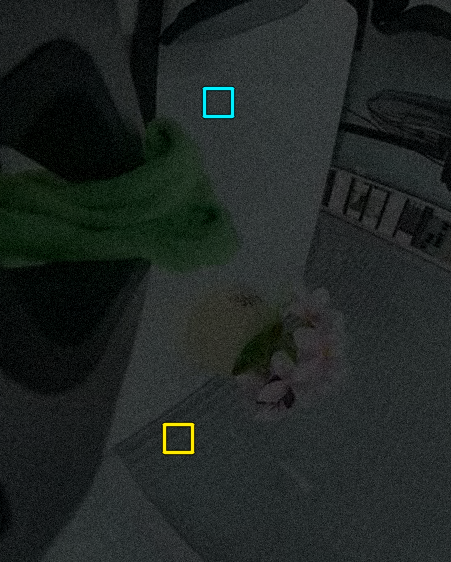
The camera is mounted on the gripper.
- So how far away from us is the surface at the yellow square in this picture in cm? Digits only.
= 42.4
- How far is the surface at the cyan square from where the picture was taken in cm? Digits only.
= 16.9
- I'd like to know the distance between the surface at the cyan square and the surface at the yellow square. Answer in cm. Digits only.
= 50.4
